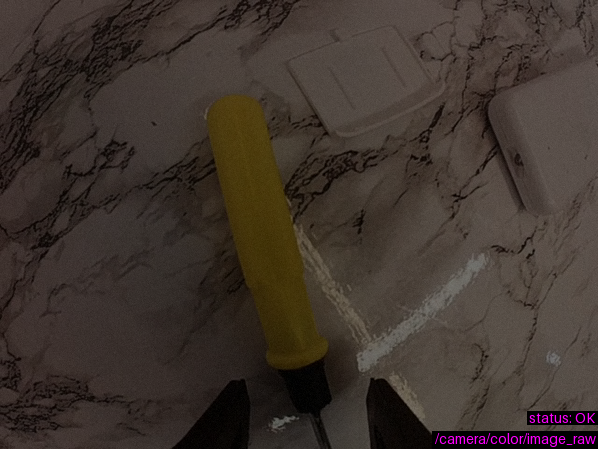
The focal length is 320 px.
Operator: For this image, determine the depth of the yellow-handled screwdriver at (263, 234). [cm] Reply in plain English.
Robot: The yellow-handled screwdriver at (263, 234) appears at a camera distance of 8.3 centimetres.
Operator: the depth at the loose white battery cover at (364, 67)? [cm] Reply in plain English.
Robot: The camera sees the loose white battery cover at (364, 67) at a depth of 10.2 centimetres.
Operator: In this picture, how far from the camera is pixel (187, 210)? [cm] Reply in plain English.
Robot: The depth of pixel (187, 210) is 9.5 centimetres.
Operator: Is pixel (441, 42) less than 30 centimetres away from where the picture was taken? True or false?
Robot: True.
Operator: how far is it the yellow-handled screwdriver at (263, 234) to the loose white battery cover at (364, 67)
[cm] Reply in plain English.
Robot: The loose white battery cover at (364, 67) lies at a distance from the yellow-handled screwdriver at (263, 234) of about 7.1 centimetres.
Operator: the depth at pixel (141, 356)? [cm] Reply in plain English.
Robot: The depth of pixel (141, 356) is 9.3 centimetres.
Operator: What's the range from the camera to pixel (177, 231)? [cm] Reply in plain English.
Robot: In camera coordinates, pixel (177, 231) has a depth of 9.5 centimetres.
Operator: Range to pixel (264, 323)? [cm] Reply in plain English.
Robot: From where the picture was taken, pixel (264, 323) is about 8.8 centimetres away.
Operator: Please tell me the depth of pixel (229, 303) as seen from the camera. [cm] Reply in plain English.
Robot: Pixel (229, 303) is at a depth of 9.8 centimetres.
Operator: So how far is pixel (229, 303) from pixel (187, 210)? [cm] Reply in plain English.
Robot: The segment joining pixel (229, 303) and pixel (187, 210) has a length of 3.3 centimetres.
